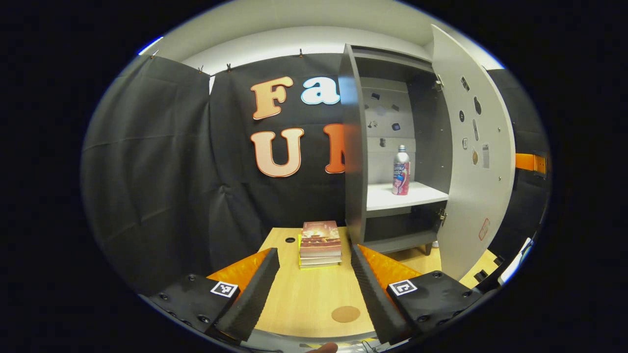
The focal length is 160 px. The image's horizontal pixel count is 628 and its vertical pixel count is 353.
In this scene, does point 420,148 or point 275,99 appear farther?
point 275,99

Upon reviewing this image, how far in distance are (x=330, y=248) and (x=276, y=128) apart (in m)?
0.804

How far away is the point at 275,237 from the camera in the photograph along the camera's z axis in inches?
34.87

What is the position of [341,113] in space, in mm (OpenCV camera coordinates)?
(176, -453, 863)

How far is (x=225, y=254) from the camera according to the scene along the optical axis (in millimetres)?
845

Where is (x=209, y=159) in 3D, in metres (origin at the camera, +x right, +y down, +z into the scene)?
(-0.666, -0.144, 0.846)

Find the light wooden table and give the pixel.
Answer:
(304, 299)

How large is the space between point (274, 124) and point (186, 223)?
85.5 centimetres

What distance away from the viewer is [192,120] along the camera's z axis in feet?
2.279

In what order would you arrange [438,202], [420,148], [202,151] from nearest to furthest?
1. [438,202]
2. [420,148]
3. [202,151]

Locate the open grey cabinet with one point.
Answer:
(392,161)

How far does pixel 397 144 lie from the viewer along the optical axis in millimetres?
694

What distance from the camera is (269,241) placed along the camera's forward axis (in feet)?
2.715

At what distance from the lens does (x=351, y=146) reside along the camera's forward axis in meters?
0.578

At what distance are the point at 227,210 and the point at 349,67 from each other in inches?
43.64

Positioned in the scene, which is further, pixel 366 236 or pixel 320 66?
pixel 320 66

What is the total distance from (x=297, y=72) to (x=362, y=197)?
99.6cm

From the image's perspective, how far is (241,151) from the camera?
960 mm

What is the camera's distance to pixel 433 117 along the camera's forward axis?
1.555 feet
